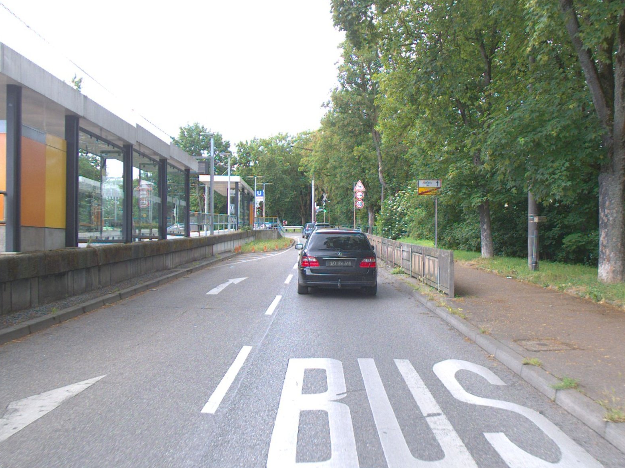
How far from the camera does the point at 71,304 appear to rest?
11.1m

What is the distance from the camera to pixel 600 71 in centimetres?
1279

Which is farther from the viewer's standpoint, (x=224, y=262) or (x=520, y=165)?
(x=224, y=262)

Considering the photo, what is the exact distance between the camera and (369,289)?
47.2 feet

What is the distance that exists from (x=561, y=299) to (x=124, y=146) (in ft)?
34.3

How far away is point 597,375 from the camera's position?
6144mm

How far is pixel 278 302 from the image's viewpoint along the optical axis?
43.2 feet

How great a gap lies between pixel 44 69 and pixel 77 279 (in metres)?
3.65

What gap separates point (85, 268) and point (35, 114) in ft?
9.25

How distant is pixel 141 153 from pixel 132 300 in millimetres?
4962

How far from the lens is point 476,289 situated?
14231 mm

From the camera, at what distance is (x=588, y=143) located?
12307 millimetres

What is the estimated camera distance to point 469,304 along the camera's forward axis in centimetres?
1194

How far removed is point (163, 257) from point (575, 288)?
11.2m

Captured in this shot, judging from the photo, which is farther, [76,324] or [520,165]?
[520,165]

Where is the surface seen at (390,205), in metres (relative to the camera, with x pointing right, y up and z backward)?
(5.59, 1.95, -46.38)

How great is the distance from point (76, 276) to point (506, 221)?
1738cm

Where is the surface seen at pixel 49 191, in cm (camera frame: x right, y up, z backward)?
(-452, 70, -1136)

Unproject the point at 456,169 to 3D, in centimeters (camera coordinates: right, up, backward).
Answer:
(495, 211, -2210)

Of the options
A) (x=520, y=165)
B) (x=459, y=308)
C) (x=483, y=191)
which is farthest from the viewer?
(x=483, y=191)

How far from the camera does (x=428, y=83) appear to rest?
13.7 meters

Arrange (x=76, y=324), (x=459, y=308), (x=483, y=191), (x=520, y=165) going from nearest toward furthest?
(x=76, y=324)
(x=459, y=308)
(x=520, y=165)
(x=483, y=191)

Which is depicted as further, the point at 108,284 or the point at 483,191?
the point at 483,191
